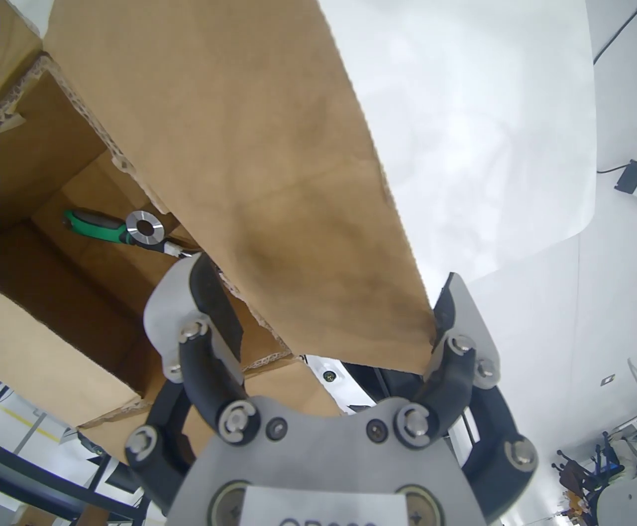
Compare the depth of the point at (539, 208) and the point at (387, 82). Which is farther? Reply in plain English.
Farther: the point at (539, 208)

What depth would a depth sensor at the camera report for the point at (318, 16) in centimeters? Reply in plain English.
6.2 centimeters from the camera.

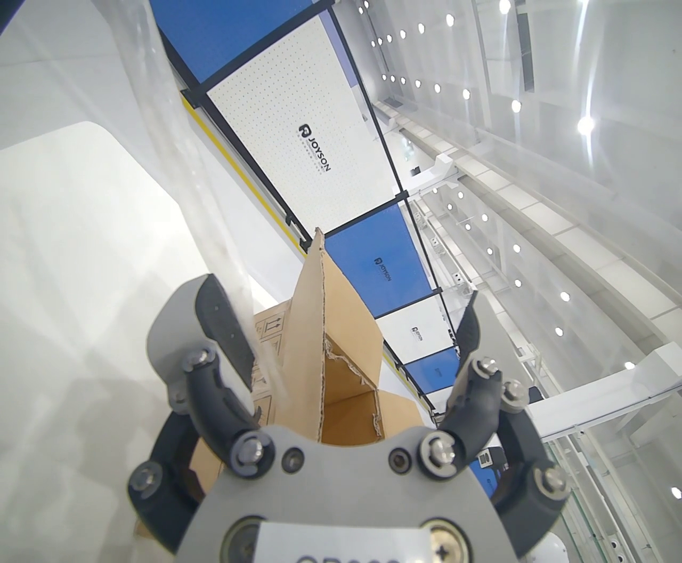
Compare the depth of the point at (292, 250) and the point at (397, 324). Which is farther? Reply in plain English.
Farther: the point at (397, 324)

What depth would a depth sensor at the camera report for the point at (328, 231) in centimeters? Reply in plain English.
255.7 centimeters from the camera.

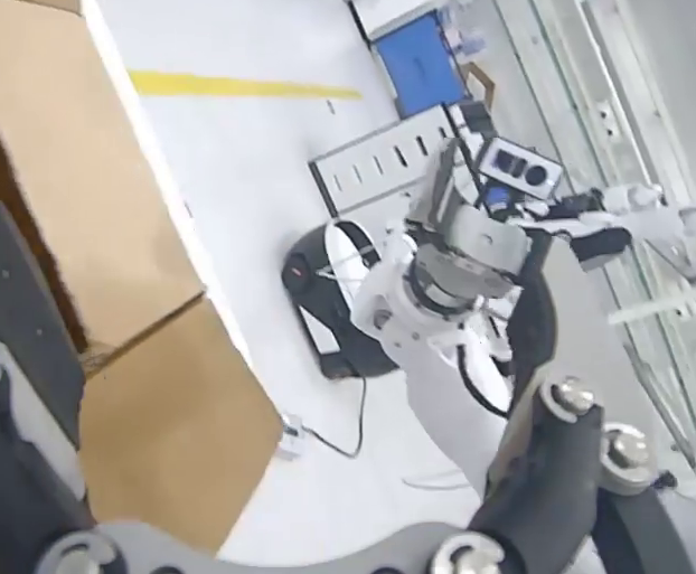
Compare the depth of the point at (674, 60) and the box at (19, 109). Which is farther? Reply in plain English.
Farther: the point at (674, 60)

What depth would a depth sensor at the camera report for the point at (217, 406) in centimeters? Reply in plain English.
36.2 centimeters from the camera.

